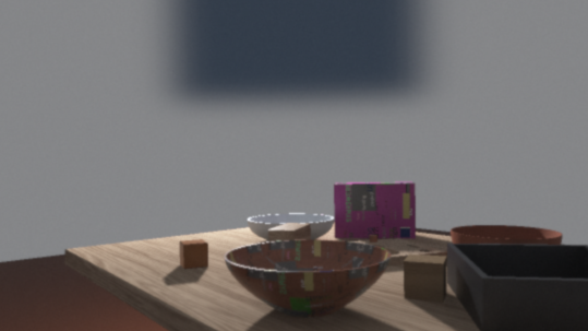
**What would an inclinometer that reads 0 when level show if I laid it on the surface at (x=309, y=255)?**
55 deg.

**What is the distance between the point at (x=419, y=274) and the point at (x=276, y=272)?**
0.186 metres.

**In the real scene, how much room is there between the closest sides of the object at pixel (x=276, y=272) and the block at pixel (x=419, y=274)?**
0.029 metres.

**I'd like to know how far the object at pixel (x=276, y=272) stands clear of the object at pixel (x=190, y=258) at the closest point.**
0.164 metres.

